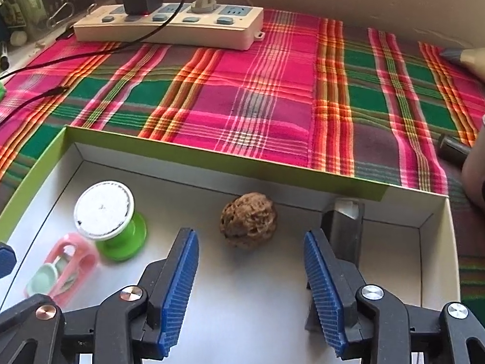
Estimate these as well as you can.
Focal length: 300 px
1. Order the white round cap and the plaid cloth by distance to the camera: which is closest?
The white round cap
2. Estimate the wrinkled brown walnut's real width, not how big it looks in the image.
2.9 centimeters
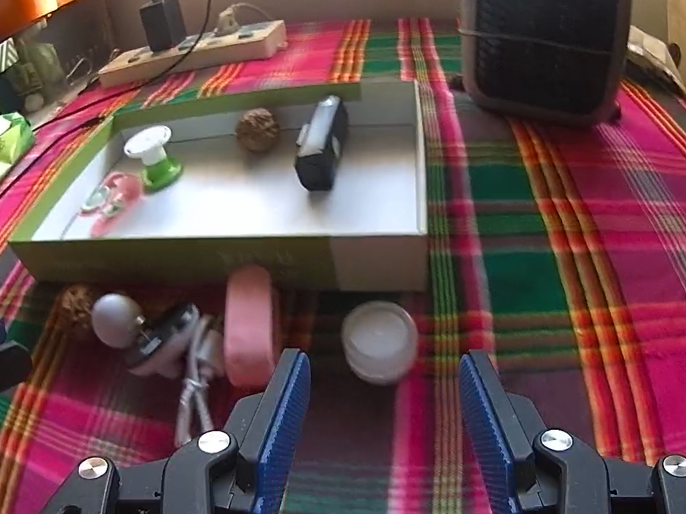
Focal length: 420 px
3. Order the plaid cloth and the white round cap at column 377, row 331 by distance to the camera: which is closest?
The white round cap
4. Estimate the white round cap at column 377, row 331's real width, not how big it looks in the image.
2.7 centimeters
